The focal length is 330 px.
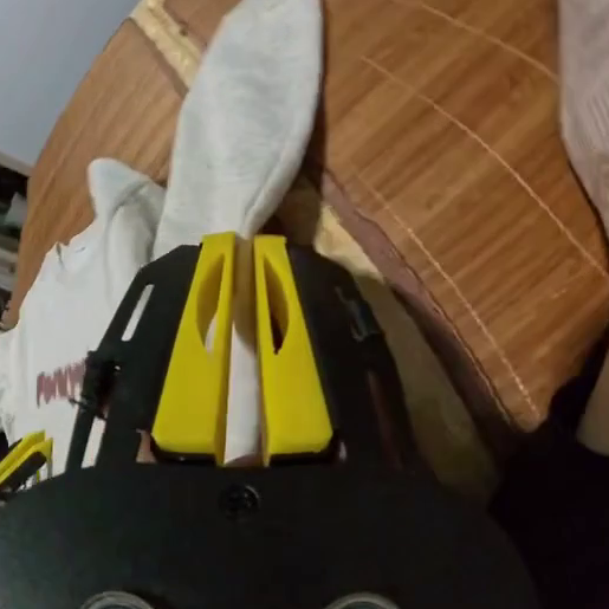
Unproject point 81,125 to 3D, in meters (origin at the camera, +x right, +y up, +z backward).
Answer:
(-0.546, 0.433, -0.617)

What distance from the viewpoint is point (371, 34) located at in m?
0.21

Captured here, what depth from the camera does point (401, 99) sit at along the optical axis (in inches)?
7.53

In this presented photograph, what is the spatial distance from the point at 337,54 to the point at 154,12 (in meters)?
0.70

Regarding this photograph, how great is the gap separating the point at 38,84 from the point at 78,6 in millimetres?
470

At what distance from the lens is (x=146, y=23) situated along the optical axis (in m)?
0.55

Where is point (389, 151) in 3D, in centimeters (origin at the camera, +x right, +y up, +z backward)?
(5.6, 9.3, -19.3)

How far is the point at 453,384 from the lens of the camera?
0.523 ft

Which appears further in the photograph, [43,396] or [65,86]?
[65,86]

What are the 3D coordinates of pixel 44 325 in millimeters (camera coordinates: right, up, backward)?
(-423, -50, -441)

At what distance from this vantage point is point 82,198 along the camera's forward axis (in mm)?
469

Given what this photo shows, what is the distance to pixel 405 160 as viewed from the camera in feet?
0.61

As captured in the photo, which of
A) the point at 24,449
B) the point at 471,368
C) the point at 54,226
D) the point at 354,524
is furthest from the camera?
the point at 54,226

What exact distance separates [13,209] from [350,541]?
327.2cm

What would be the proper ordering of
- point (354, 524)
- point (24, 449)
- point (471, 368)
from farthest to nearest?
1. point (24, 449)
2. point (471, 368)
3. point (354, 524)

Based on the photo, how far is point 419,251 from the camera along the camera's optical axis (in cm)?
17.7

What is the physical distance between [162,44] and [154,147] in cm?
29.8

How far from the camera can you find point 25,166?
1365 mm

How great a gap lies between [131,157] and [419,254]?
39.2 centimetres

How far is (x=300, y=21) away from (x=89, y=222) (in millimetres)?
400

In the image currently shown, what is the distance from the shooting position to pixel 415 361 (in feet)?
0.56

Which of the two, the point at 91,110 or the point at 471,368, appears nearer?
the point at 471,368

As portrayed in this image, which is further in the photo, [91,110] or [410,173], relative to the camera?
[91,110]
